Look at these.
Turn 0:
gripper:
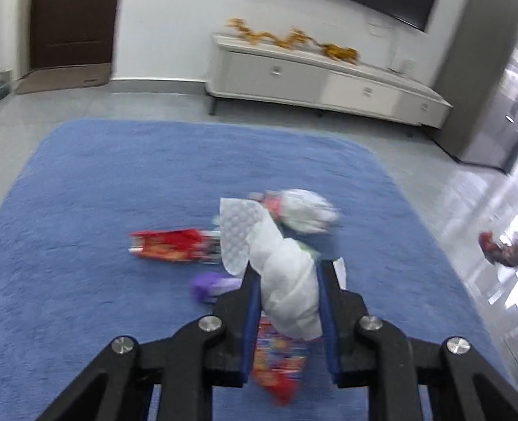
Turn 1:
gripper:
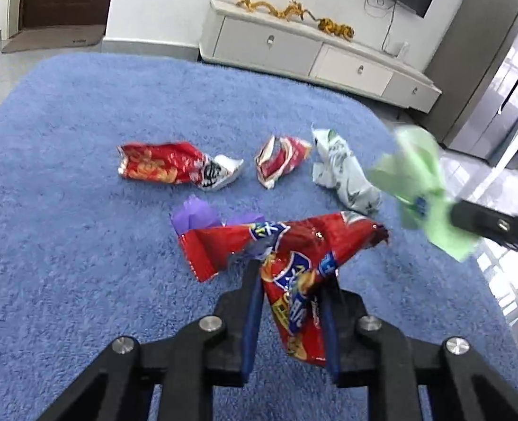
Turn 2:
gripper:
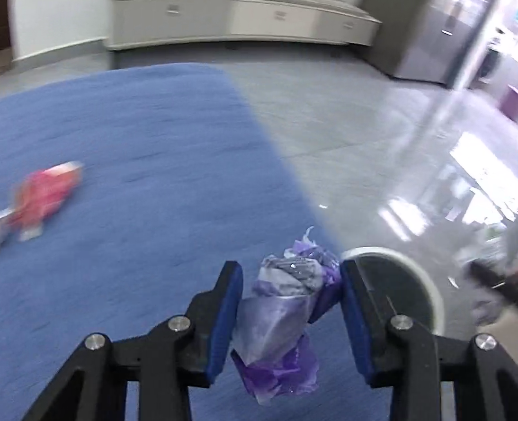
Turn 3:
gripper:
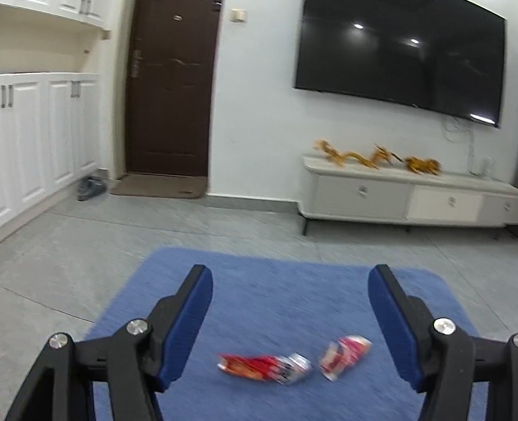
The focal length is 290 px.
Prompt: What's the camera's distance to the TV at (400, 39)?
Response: 138.4 centimeters

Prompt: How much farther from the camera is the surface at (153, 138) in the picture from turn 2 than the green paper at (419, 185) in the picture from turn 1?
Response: 11.3 centimeters

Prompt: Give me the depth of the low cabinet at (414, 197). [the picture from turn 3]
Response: 153.7 centimeters

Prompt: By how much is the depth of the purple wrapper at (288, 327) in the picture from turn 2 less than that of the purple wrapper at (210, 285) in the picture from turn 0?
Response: 13.8 centimeters

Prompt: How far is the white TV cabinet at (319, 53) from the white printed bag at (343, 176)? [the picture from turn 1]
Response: 147.9 centimeters

